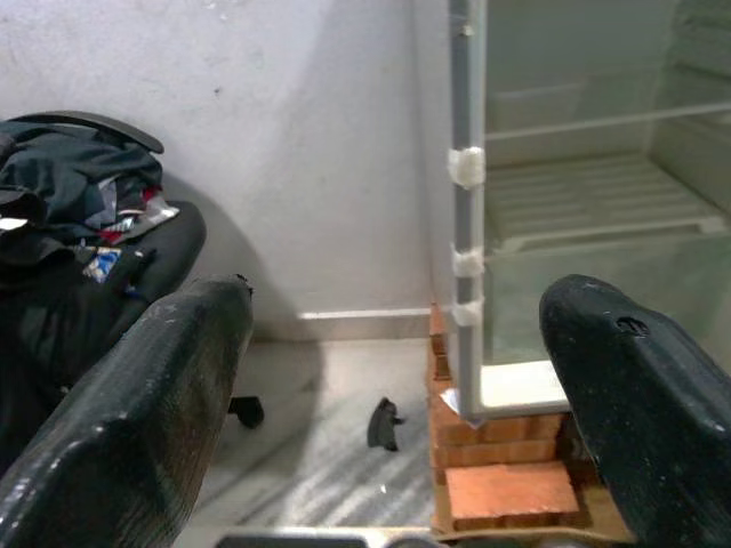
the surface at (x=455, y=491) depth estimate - 30.9 inches
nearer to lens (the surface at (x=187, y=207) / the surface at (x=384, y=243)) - The surface at (x=187, y=207)
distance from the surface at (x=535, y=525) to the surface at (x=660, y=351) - 32.1 inches
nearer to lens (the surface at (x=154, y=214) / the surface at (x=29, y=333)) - The surface at (x=29, y=333)
